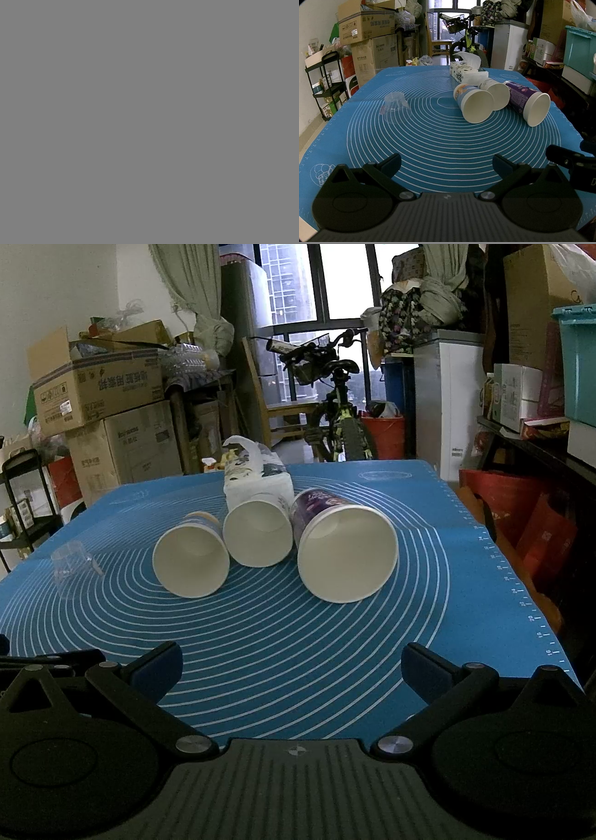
From where the picture was taken, the purple cup at (x=528, y=103) is about twenty-four centimetres away.
From the viewpoint of this photo, the blue mat at (x=440, y=141) is twenty-four centimetres away.
Comparing the white cup at (x=496, y=96) and the blue-printed cup at (x=473, y=104), the smaller distance from the camera belongs to the blue-printed cup.
The surface at (x=364, y=56) appears at a camera distance of eighty-five centimetres.
